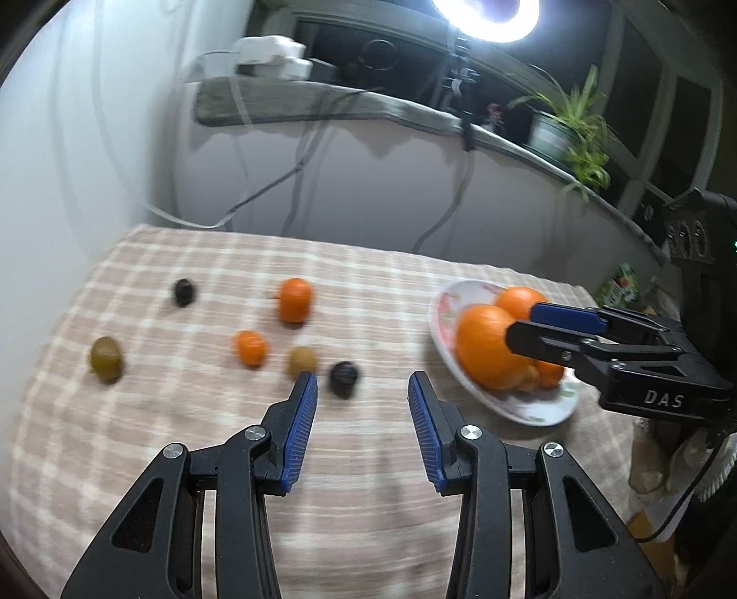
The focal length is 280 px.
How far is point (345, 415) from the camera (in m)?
0.189
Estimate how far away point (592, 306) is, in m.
0.419
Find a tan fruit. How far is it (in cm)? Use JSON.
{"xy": [303, 362], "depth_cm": 19.3}
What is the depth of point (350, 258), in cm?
33.3
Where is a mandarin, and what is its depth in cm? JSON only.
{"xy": [295, 300], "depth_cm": 22.4}
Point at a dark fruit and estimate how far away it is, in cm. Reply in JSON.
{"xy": [343, 378], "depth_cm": 19.2}
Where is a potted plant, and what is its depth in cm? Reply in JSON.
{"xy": [567, 134], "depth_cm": 41.4}
